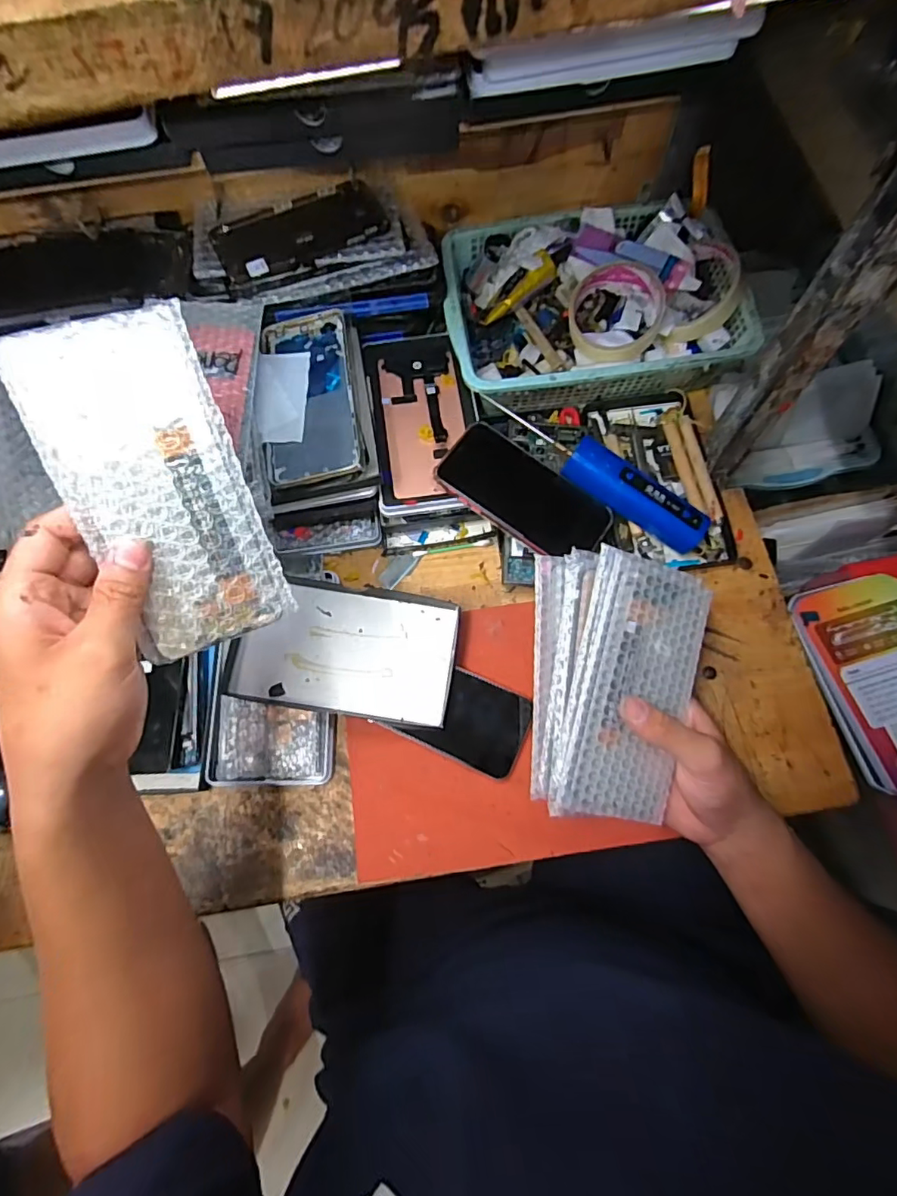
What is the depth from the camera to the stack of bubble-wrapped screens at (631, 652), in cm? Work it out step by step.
Opposite edges: (622, 550), (617, 819)
Real span parallel to the image plane ~ 19.2 cm
Apparent span = sqrt((622 - 617)**2 + (819 - 550)**2) = 269 px
Focal length ~ 540 px
Depth = focal length * real span / apparent span = 540 * 19.2 / 269 = 38.5 cm
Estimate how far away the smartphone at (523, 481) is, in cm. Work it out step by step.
Opposite edges: (452, 447), (598, 549)
Real span parallel to the image plane ~ 15.6 cm
Apparent span = sqrt((598 - 452)**2 + (549 - 447)**2) = 178 px
Depth = focal length * real span / apparent span = 540 * 15.6 / 178 = 47.3 cm
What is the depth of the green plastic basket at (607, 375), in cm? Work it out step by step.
Opposite edges: (445, 325), (751, 293)
Real span parallel to the image plane ~ 29.2 cm
Apparent span = sqrt((751 - 445)**2 + (325 - 293)**2) = 308 px
Depth = focal length * real span / apparent span = 540 * 29.2 / 308 = 51.2 cm
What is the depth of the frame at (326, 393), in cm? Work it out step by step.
Opposite edges: (296, 317), (319, 483)
Real span parallel to the image plane ~ 14.1 cm
Apparent span = sqrt((319 - 296)**2 + (483 - 317)**2) = 168 px
Depth = focal length * real span / apparent span = 540 * 14.1 / 168 = 45.3 cm
